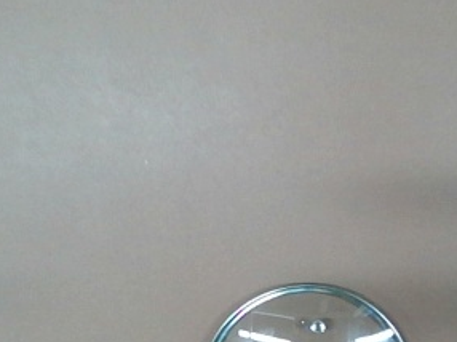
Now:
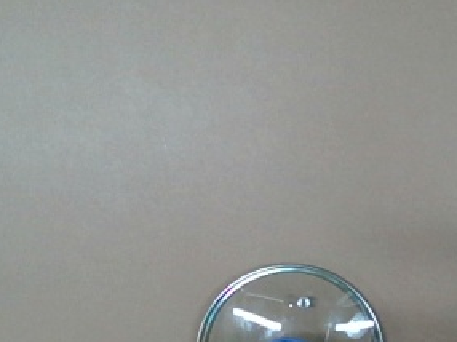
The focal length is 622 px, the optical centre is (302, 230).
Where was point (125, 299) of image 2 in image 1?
[117, 337]
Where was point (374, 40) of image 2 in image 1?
[374, 20]
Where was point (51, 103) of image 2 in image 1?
[12, 124]
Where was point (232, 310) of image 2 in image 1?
[238, 334]
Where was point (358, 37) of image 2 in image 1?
[355, 18]
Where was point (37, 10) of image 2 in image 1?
out of view
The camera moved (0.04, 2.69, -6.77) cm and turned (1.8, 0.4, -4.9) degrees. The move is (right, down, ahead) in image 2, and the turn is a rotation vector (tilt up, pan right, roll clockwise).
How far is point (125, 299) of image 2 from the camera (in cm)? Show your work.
Same point in image 1: (117, 337)
Lens distortion: small
Without the rotation = (117, 337) rotated by (-1.8, -0.4, 4.9) degrees = (102, 341)
Parallax in y = 341 - 299 = 42 px
Pixels from centre = 341 - 230 = 111 px
Depth = (focal length · move down - pixels from centre · move ahead) / parallax = (622 · 2.69 - 111 · (-6.77)) / 42 = (1673.18 - (-751.47)) / 42 = 2424.65 / 42 = 57.7 cm
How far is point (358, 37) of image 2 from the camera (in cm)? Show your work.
Same point in image 1: (355, 18)
Lens distortion: small
Without the rotation = (355, 18) rotated by (-1.8, -0.4, 4.9) degrees = (367, 45)
Parallax in x = 367 - 358 = 9 px, too small to triangulate
Depth ≈ 54.7 cm
